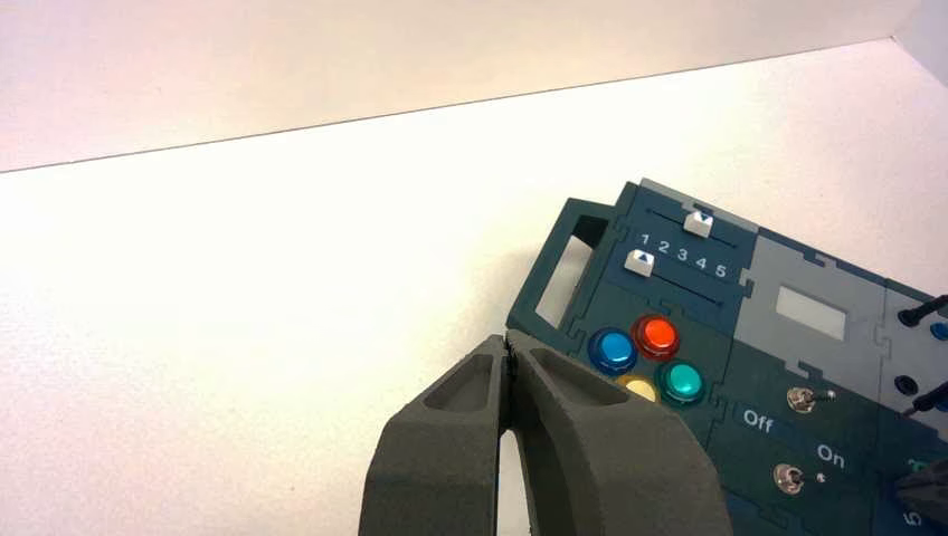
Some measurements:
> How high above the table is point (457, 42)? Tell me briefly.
It's 76 mm up.
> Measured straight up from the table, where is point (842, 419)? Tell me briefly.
Its height is 85 mm.
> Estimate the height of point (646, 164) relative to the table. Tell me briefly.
Its height is 0 mm.
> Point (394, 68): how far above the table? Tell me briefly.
Its height is 57 mm.
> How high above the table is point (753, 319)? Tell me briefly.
Its height is 85 mm.
